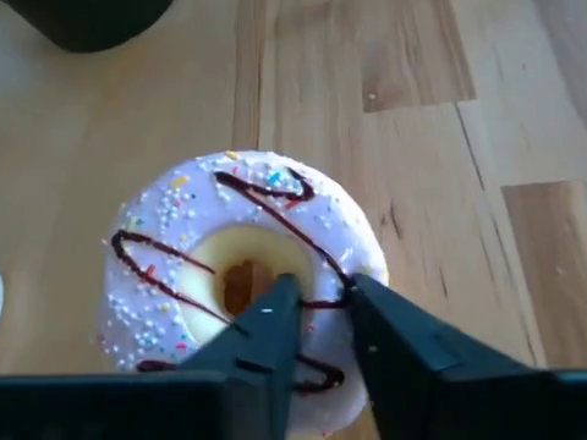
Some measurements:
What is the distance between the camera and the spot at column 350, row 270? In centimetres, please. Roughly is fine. 10 cm.
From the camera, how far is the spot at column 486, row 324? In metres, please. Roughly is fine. 0.12 m.
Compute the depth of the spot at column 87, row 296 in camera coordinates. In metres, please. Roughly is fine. 0.15 m.
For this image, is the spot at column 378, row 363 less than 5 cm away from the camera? No.
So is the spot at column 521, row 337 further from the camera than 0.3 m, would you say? No.
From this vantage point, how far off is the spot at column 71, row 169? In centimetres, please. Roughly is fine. 18 cm.
